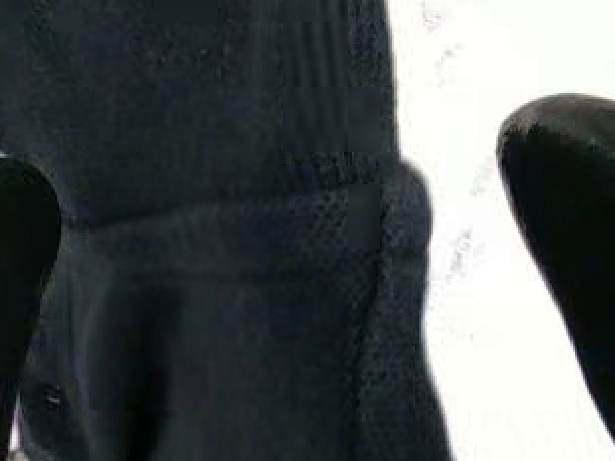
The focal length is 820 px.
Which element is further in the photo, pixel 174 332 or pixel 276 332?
pixel 174 332

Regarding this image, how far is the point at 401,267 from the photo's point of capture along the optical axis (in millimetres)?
78

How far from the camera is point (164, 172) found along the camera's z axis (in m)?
0.098

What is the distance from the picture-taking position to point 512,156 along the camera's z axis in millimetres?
102

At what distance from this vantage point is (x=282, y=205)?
0.082 meters

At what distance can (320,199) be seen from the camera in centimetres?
7.9

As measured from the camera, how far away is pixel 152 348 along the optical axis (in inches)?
4.72

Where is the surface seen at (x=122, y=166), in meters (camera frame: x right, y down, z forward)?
(-0.024, -0.008, 0.105)

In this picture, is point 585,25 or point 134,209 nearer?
point 134,209

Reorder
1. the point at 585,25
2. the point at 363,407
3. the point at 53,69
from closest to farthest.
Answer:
1. the point at 363,407
2. the point at 53,69
3. the point at 585,25

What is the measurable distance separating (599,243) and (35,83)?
73 mm

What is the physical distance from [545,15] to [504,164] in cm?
93.7

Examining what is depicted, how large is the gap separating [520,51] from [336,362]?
0.934m

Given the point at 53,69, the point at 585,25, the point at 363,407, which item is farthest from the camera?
the point at 585,25

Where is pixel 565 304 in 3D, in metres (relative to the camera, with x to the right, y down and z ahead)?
(0.028, 0.008, 0.094)

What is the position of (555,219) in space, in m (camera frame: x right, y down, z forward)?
(0.027, -0.001, 0.094)

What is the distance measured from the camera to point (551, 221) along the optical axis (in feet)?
0.311

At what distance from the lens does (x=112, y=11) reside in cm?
9.3

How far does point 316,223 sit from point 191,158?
2.1 cm

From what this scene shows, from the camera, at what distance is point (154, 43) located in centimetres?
9.0

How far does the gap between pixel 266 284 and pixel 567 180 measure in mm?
34

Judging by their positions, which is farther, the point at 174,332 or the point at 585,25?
the point at 585,25
